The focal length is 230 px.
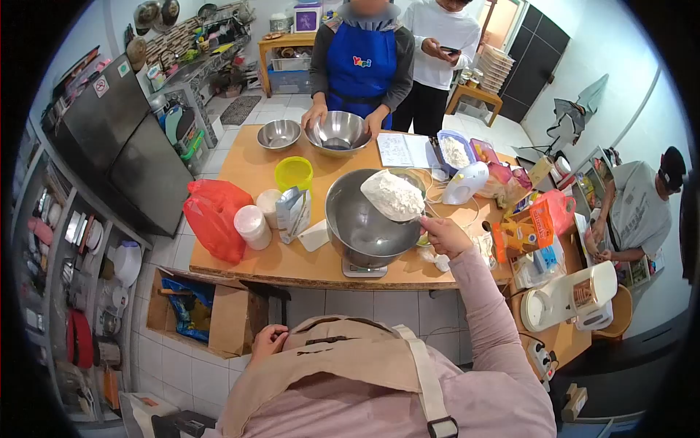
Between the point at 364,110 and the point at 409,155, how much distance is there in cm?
27.6

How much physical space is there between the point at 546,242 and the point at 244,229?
3.197ft

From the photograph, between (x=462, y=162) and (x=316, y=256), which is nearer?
(x=316, y=256)

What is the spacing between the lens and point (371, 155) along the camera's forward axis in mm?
902

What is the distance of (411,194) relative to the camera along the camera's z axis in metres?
0.435

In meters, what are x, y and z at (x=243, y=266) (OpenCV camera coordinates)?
(-0.354, 0.125, 0.644)

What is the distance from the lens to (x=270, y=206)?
24.26 inches

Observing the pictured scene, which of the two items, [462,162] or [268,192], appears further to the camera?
[462,162]

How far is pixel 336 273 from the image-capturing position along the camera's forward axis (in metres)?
0.657

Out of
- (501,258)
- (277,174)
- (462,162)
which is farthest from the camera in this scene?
(462,162)

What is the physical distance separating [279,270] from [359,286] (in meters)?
0.248

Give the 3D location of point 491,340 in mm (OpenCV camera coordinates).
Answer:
(251, 209, 318)

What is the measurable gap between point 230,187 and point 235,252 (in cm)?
19.9

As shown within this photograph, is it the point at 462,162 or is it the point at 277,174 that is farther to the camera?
the point at 462,162

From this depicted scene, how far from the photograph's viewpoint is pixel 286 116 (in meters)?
2.079

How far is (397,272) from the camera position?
0.687 metres

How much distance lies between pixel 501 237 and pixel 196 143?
2170mm

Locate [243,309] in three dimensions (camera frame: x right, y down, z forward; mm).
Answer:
(-342, 251, 595)

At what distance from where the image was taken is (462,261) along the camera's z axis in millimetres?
392

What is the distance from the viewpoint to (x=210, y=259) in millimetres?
638

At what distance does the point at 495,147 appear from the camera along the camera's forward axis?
2.370 metres

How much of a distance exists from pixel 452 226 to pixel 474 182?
39.0 cm

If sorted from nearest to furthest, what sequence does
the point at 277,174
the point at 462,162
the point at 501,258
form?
the point at 277,174 < the point at 501,258 < the point at 462,162
